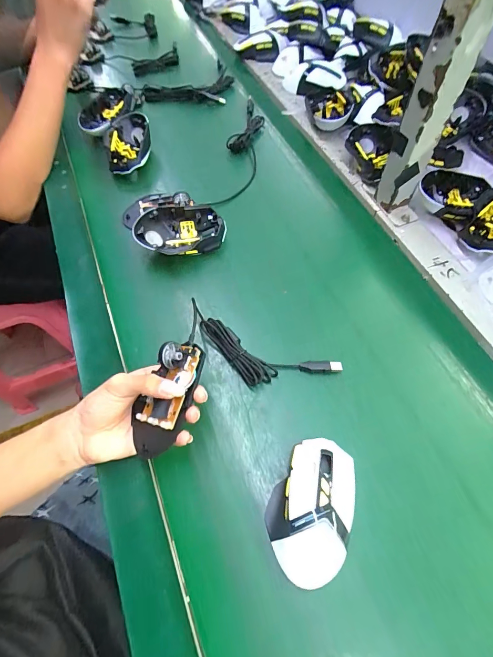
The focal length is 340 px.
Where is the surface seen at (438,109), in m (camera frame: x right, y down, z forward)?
(0.211, -0.240, 0.375)

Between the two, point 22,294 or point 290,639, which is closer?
point 290,639

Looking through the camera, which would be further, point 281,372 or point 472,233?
point 472,233

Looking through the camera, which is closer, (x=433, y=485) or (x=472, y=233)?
(x=433, y=485)

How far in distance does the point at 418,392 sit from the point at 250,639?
0.288m

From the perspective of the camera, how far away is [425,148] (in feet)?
1.367

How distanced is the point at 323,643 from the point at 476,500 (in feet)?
0.619

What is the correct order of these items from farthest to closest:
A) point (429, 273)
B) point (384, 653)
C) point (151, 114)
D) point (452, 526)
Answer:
point (151, 114) > point (429, 273) > point (452, 526) > point (384, 653)

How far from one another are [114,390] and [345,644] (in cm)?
29.2

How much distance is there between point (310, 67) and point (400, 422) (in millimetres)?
636

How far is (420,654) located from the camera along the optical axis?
27.7 cm

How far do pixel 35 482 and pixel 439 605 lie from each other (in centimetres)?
37.5

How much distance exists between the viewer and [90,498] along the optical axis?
424mm

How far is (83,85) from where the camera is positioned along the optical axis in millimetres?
674

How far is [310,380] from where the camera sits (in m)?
0.393

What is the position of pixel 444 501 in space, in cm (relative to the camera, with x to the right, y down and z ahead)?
(19.0, 16.5, 32.8)

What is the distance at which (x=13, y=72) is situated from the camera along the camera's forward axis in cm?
72.6

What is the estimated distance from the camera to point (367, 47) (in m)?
0.676

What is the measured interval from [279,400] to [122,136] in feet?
1.700

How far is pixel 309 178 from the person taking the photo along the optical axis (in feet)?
1.789

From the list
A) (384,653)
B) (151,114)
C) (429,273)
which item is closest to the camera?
(384,653)

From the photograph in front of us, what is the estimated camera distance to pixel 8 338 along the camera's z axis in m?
1.186

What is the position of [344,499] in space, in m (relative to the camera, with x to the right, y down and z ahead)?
(0.090, 0.156, 0.314)
